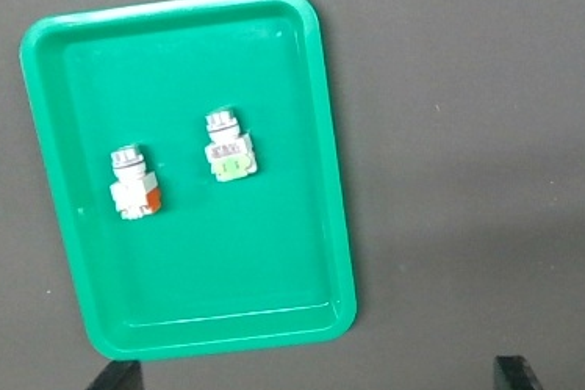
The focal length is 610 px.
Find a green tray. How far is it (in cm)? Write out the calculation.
Pixel: (238, 265)
Opposite edges: (165, 3), (211, 351)
Apparent span = sqrt((211 - 165)^2 + (351 - 3)^2) = 351 px
Actual span: about 32.9 cm
Distance from the camera = focal length * actual span / apparent span = 610 * 32.9 / 351 = 57.2 cm
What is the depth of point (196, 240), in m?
0.593
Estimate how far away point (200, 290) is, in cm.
60.5
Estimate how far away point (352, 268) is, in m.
0.600
